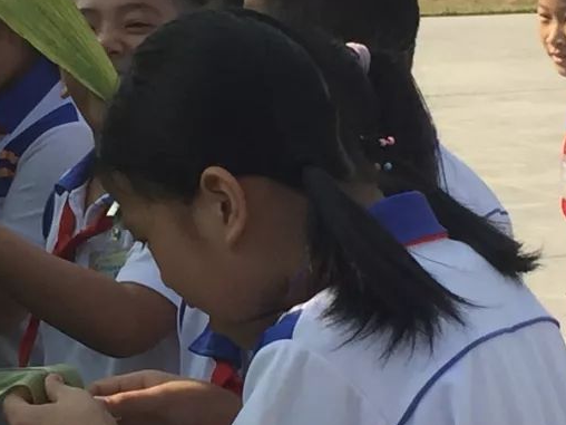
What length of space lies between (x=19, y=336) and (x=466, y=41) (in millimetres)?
9979

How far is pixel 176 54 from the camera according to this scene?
1593 millimetres

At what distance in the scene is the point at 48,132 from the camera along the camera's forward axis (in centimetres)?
265

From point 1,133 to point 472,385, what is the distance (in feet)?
4.43

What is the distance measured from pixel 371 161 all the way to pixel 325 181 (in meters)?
0.19

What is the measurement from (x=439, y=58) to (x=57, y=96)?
30.0ft

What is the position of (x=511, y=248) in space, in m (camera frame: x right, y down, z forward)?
(0.21, 0.03, 1.67)

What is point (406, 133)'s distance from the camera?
74.0 inches

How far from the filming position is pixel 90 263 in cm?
243

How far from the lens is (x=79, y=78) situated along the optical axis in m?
1.65

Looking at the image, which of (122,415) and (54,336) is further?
(54,336)

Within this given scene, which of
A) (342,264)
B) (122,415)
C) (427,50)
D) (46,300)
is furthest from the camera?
(427,50)

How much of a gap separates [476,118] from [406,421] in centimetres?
804

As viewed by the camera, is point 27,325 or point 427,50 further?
point 427,50

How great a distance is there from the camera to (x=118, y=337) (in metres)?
2.25

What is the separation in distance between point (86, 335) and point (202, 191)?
712 mm

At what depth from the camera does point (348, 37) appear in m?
2.41

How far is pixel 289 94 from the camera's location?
5.11ft

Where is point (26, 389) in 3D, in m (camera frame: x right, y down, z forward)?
(-0.25, 0.17, 1.74)

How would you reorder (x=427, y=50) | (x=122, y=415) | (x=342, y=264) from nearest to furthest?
(x=342, y=264) < (x=122, y=415) < (x=427, y=50)

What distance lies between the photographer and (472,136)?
8.90 m

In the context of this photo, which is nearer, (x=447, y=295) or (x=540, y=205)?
(x=447, y=295)

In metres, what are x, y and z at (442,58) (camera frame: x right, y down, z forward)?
(1.01, -0.98, 11.68)
